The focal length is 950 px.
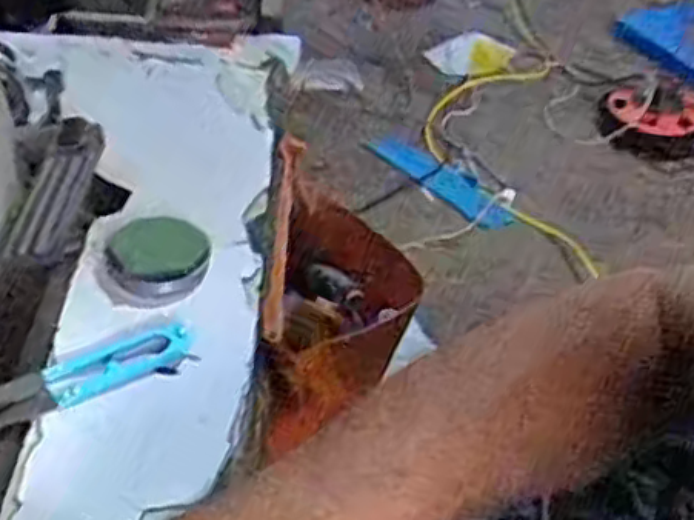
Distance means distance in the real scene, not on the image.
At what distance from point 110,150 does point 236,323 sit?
0.308 metres

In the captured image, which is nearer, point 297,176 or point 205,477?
point 205,477

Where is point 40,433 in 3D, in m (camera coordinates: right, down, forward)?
(-0.135, 0.076, 0.415)

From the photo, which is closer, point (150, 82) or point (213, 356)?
point (213, 356)

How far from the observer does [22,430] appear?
41.9 cm

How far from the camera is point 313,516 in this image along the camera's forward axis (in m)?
0.315

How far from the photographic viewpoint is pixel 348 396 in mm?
545

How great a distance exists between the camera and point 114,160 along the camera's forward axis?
29.08 inches

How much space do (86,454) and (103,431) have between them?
0.015m

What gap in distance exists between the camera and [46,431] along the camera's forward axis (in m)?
0.415

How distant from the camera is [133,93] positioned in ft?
2.268

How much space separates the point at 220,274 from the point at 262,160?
167mm

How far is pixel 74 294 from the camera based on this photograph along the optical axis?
48.0 cm

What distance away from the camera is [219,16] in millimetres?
2374

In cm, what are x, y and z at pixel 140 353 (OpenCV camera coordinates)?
(-9.9, 4.5, 45.4)

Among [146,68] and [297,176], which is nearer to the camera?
[297,176]

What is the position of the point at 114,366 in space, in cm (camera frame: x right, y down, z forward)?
(-11.0, 5.0, 44.5)

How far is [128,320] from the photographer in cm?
47.2

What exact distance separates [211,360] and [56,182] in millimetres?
124

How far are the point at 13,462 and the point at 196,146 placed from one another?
1.081 ft

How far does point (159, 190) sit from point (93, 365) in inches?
12.21

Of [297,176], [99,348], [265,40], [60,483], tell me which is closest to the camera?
[60,483]

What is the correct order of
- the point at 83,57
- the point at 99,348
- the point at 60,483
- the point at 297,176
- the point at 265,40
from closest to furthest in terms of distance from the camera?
the point at 60,483, the point at 99,348, the point at 297,176, the point at 83,57, the point at 265,40
